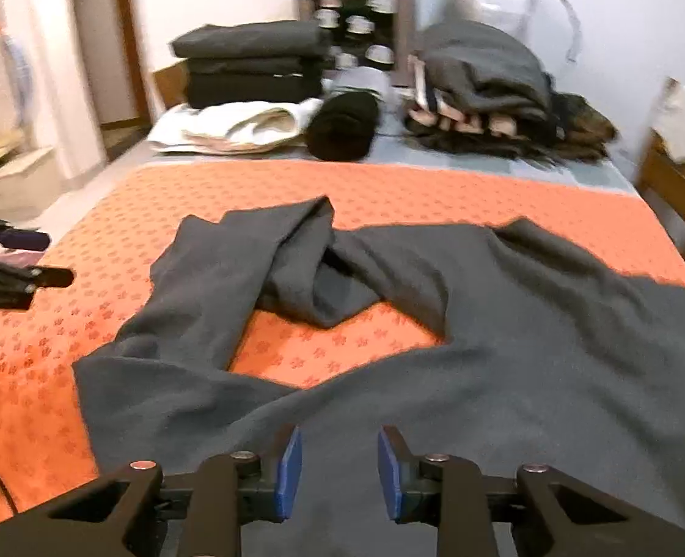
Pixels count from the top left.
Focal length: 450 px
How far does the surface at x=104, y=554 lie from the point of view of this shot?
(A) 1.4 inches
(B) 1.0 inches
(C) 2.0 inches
(C) 2.0 inches
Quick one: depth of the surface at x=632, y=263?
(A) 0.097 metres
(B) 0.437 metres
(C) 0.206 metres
(B) 0.437 metres
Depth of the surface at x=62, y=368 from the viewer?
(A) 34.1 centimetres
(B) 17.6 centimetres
(A) 34.1 centimetres
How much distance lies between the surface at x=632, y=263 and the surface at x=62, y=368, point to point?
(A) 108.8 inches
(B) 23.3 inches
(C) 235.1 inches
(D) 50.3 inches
(B) 23.3 inches
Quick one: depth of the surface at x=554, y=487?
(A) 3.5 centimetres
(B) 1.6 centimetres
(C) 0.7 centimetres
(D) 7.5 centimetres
(D) 7.5 centimetres
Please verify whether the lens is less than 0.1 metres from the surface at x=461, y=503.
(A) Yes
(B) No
(A) Yes
